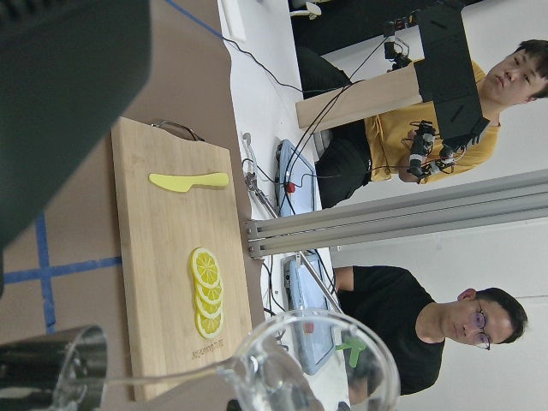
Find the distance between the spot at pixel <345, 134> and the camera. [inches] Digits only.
67.5

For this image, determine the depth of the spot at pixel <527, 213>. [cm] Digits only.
52.4

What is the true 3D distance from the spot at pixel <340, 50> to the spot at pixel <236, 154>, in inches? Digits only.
82.6

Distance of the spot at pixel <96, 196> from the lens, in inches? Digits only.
17.6

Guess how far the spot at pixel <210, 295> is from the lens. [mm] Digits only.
549

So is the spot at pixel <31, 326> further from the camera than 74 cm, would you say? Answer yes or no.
No

